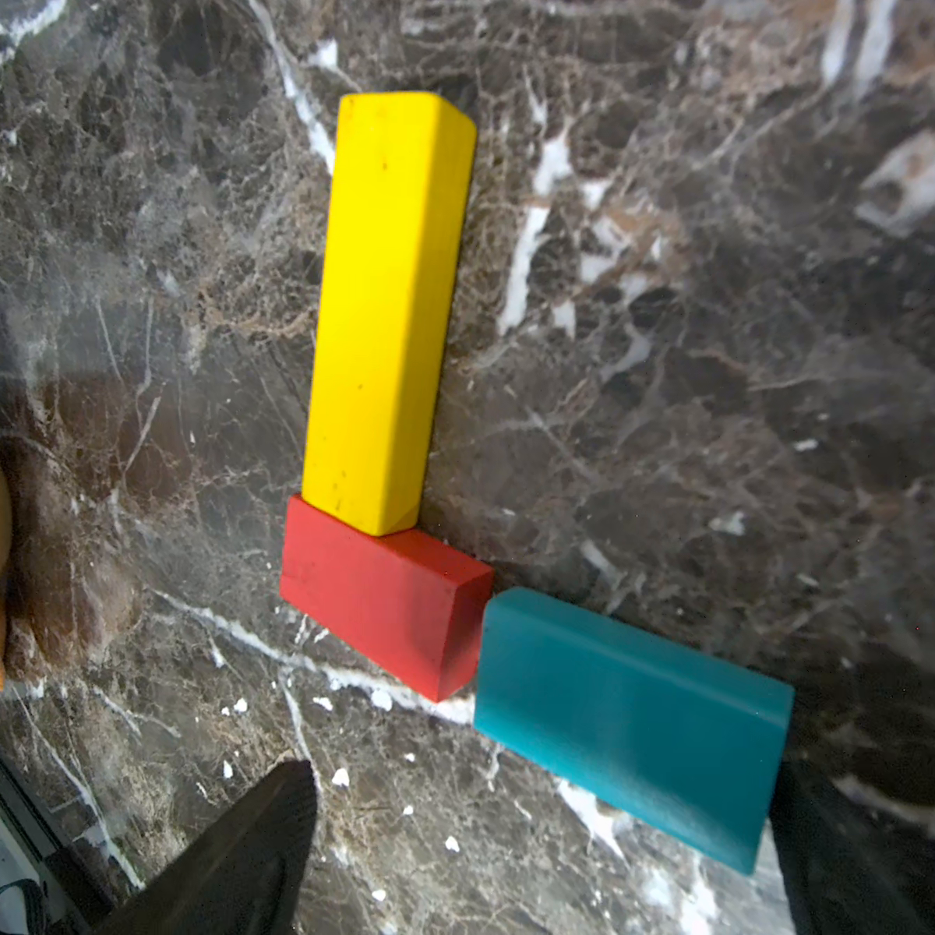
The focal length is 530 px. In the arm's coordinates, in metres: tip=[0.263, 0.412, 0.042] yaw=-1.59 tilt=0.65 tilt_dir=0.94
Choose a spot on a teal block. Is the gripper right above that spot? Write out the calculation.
Teal block: pixel (633, 722)
Where the gripper would land: (566, 754)
Offset right in the image: about 0.013 m
Offset up in the image: about 0.010 m
Image right, in the arm's axes = (cos(yaw), sin(yaw)) = (cos(-1.59), sin(-1.59)) = (-0.019, -1.000)
Image up, in the arm's axes = (-sin(yaw), cos(yaw)) = (1.000, -0.019)
Move = offset right * image right + offset up * image up = 0.013 * (-0.019, -1.000) + 0.010 * (1.000, -0.019) = (0.010, -0.013) m
Goal = tip + move = (0.263, 0.412) + (0.010, -0.013) = (0.273, 0.399) m
Distance to move = sqrt(0.010^2 + (-0.013)^2) = 0.016 m
Lined up (within 0.02 m)? 0.016 < 0.02, so yes
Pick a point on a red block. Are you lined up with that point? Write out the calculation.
Red block: pixel (382, 593)
Where the gripper would land: (566, 754)
Offset right in the image: about -0.051 m
Offset up in the image: about 0.022 m
Image right, in the arm's axes = (cos(yaw), sin(yaw)) = (cos(-1.59), sin(-1.59)) = (-0.019, -1.000)
Image up, in the arm's axes = (-sin(yaw), cos(yaw)) = (1.000, -0.019)
Move = offset right * image right + offset up * image up = -0.051 * (-0.019, -1.000) + 0.022 * (1.000, -0.019) = (0.023, 0.051) m
Goal = tip + move = (0.263, 0.412) + (0.023, 0.051) = (0.286, 0.463) m
Distance to move = sqrt(0.023^2 + 0.051^2) = 0.056 m
Lined up (within 0.02 m)? 0.056 >= 0.02, so no
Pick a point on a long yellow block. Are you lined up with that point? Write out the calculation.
Long yellow block: pixel (387, 309)
Where the gripper would land: (566, 754)
Offset right in the image: about -0.047 m
Offset up in the image: about 0.083 m
Image right, in the arm's axes = (cos(yaw), sin(yaw)) = (cos(-1.59), sin(-1.59)) = (-0.019, -1.000)
Image up, in the arm's axes = (-sin(yaw), cos(yaw)) = (1.000, -0.019)
Move = offset right * image right + offset up * image up = -0.047 * (-0.019, -1.000) + 0.083 * (1.000, -0.019) = (0.084, 0.045) m
Goal = tip + move = (0.263, 0.412) + (0.084, 0.045) = (0.347, 0.457) m
Distance to move = sqrt(0.084^2 + 0.045^2) = 0.095 m
Lined up (within 0.02 m)? 0.095 >= 0.02, so no
